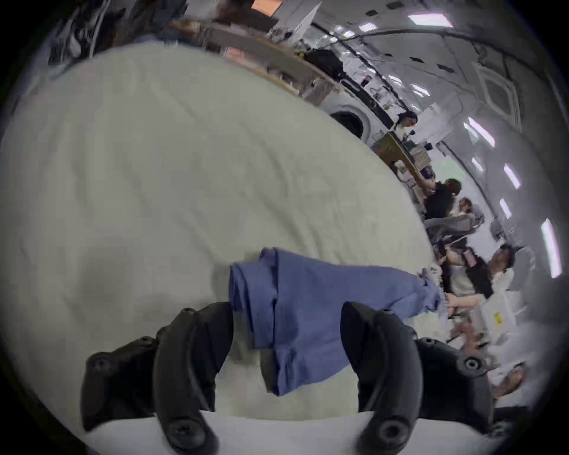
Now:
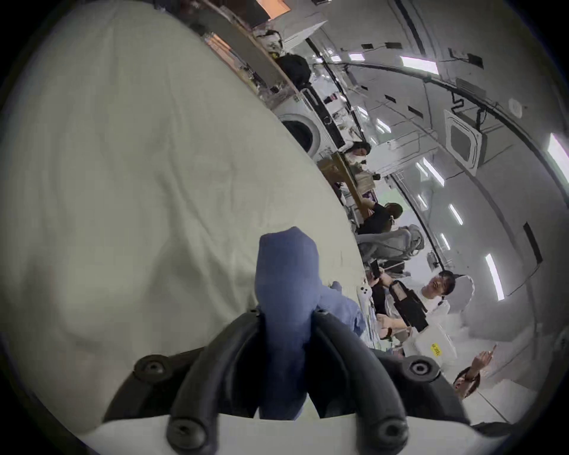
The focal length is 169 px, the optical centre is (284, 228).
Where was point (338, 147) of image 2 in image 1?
[388, 127]
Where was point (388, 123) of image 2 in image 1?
[424, 86]
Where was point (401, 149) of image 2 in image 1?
[445, 112]
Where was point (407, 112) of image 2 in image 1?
[438, 70]
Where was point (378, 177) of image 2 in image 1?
[430, 146]
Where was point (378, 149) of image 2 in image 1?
[423, 116]
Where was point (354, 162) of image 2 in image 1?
[404, 135]
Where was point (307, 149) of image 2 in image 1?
[360, 136]
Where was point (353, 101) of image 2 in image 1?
[383, 71]
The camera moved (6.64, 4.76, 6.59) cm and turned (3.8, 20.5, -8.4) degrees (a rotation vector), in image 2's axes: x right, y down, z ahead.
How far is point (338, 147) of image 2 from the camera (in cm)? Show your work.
In image 1: (388, 127)
Lens distortion: too large to triangulate
Estimated depth ≈ 126.2 cm
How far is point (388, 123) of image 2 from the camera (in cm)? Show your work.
In image 1: (424, 86)
Lens distortion: too large to triangulate
Estimated depth ≈ 563.5 cm
